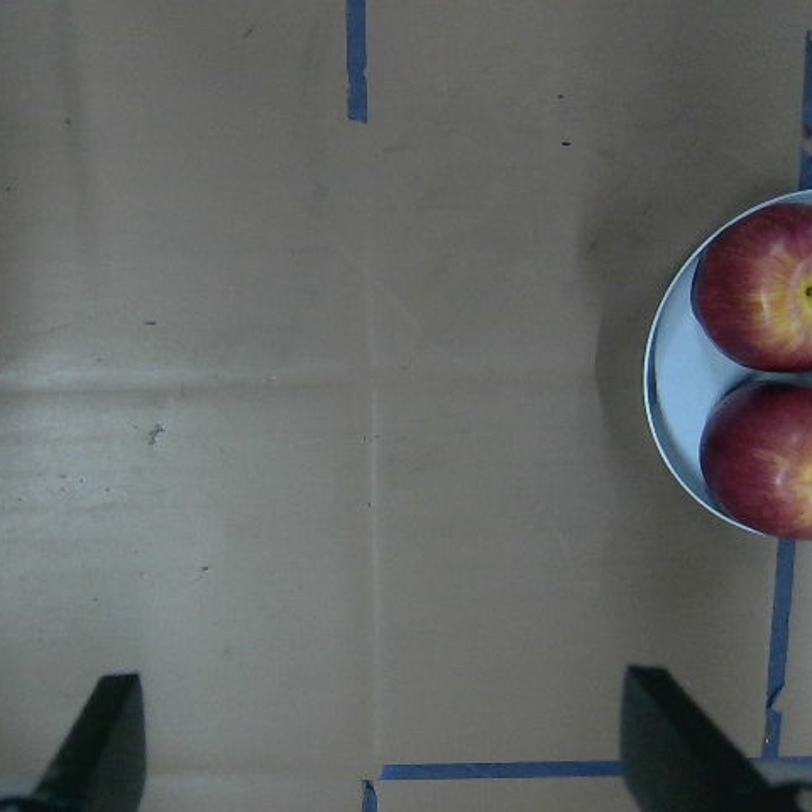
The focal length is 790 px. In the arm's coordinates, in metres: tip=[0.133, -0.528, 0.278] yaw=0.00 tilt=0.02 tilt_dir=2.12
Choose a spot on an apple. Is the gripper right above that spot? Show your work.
Apple: pixel (777, 274)
Going straight down, the gripper lands at: (351, 471)
Gap right in the picture ≈ 0.188 m
Gap up in the picture ≈ 0.097 m
Picture right, in the arm's axes = (cos(yaw), sin(yaw)) = (cos(0.00), sin(0.00)) = (1.000, 0.000)
Picture up, in the arm's axes = (-sin(yaw), cos(yaw)) = (0.000, 1.000)
Move = gap right × picture right + gap up × picture up = 0.188 × (1.000, 0.000) + 0.097 × (0.000, 1.000) = (0.188, 0.097) m
Target = tip + move = (0.133, -0.528) + (0.188, 0.097) = (0.321, -0.431) m
Length of the move = √(0.188² + 0.097²) = 0.212 m
Lined up (within 0.02 m)? 0.212 ≥ 0.02, so no
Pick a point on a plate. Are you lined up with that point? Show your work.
Plate: pixel (685, 371)
Going straight down, the gripper lands at: (351, 471)
Gap right in the picture ≈ 0.176 m
Gap up in the picture ≈ 0.052 m
Picture right, in the arm's axes = (cos(yaw), sin(yaw)) = (cos(0.00), sin(0.00)) = (1.000, 0.000)
Picture up, in the arm's axes = (-sin(yaw), cos(yaw)) = (0.000, 1.000)
Move = gap right × picture right + gap up × picture up = 0.176 × (1.000, 0.000) + 0.052 × (0.000, 1.000) = (0.176, 0.052) m
Target = tip + move = (0.133, -0.528) + (0.176, 0.052) = (0.309, -0.476) m
Length of the move = √(0.176² + 0.052²) = 0.184 m
Lined up (within 0.02 m)? 0.184 ≥ 0.02, so no
